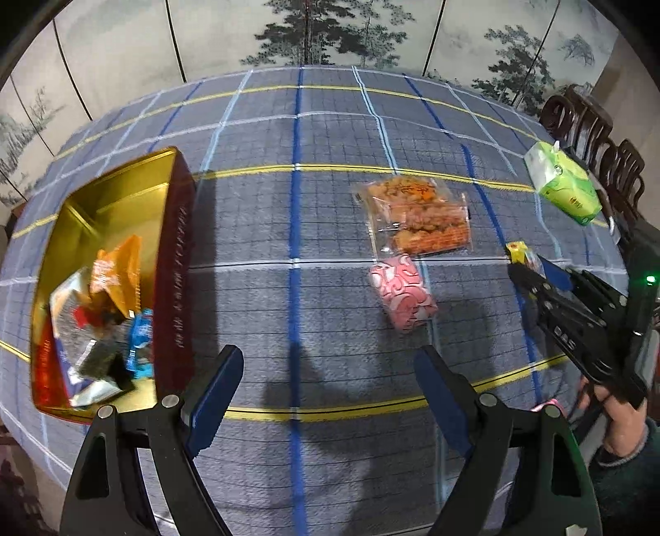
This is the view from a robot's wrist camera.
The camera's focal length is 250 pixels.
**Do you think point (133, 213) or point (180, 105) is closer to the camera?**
Point (133, 213).

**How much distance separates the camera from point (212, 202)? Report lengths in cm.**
21.8 cm.

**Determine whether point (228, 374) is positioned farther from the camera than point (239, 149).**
Nope.

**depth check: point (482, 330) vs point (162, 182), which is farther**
Point (162, 182).

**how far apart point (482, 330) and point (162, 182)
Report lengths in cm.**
34.5 cm.

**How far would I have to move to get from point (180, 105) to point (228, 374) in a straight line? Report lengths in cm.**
46.4 cm.

